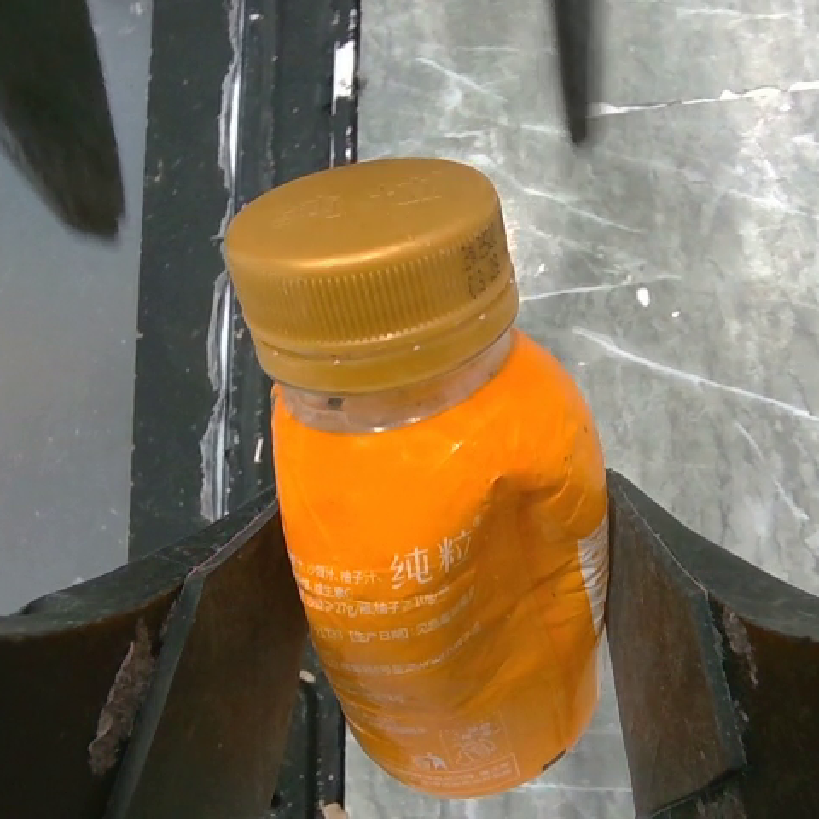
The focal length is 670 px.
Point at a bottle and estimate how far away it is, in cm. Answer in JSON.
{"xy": [441, 473], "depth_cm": 9.3}
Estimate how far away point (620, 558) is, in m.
0.12
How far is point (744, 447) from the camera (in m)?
0.27
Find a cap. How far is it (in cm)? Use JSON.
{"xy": [372, 272], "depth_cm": 8.0}
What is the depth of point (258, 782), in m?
0.10
